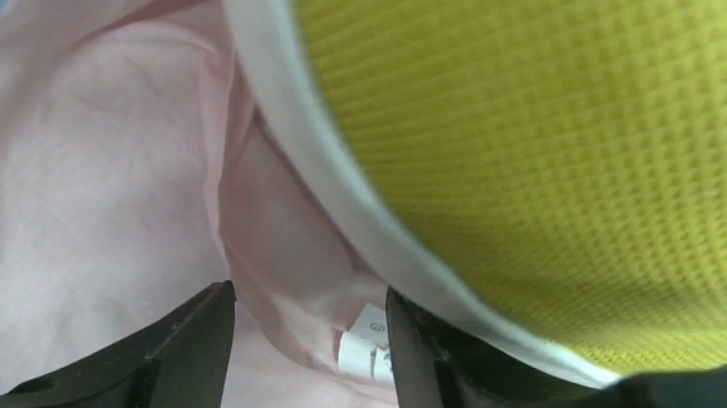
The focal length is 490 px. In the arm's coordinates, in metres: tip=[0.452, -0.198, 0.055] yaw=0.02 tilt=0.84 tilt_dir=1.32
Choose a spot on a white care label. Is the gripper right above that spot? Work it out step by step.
White care label: pixel (363, 358)
Where the gripper would land: (285, 275)
Offset right in the image ≈ 0.029 m
Offset up in the image ≈ -0.034 m
Image right, in the arm's axes = (cos(yaw), sin(yaw)) = (cos(0.02), sin(0.02)) = (1.000, 0.020)
Image up, in the arm's axes = (-sin(yaw), cos(yaw)) = (-0.020, 1.000)
Move = offset right * image right + offset up * image up = 0.029 * (1.000, 0.020) + (-0.034) * (-0.020, 1.000) = (0.030, -0.033) m
Goal = tip + move = (0.452, -0.198) + (0.030, -0.033) = (0.482, -0.231) m
Distance to move = sqrt(0.030^2 + (-0.033)^2) = 0.045 m
Lined up (within 0.02 m)? 0.045 >= 0.02, so no
